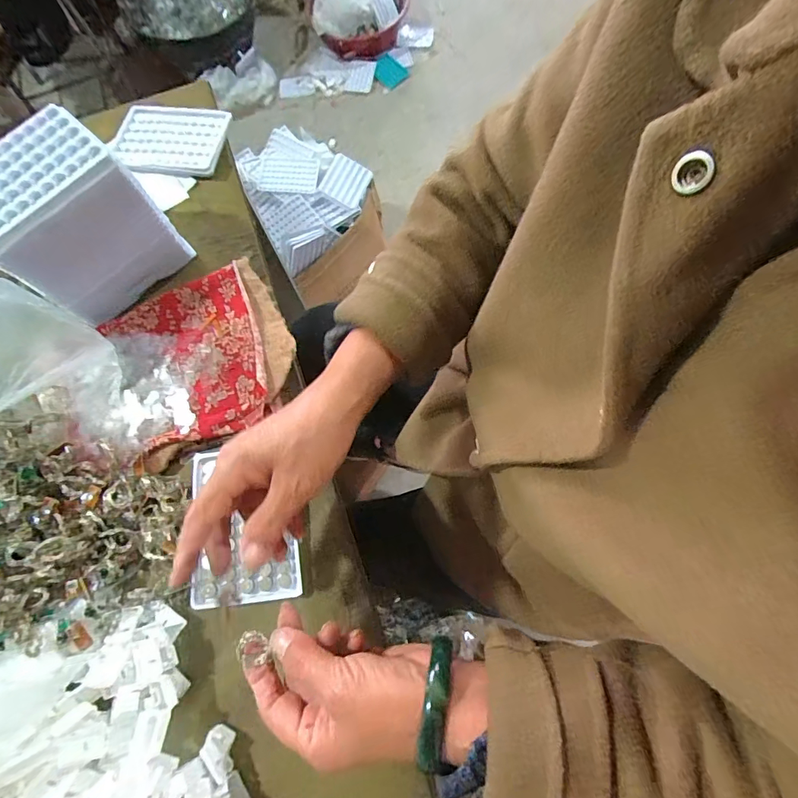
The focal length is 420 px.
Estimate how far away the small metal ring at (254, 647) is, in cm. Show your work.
Edges: (253, 630), (253, 668)
True size: about 2.5 cm
Size in pixels = 668 - 630 = 38 px
Distance from the camera = focal length * true size / size in pixels = 420 * 2.5 / 38 = 27.6 cm
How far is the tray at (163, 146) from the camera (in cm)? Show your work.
Edges: (113, 138), (223, 147)
True size: about 13.1 cm
Size in pixels = sqrt((223 - 113)^2 + (147 - 138)^2) = 110 px
Distance from the camera = focal length * true size / size in pixels = 420 * 13.1 / 110 = 50.0 cm
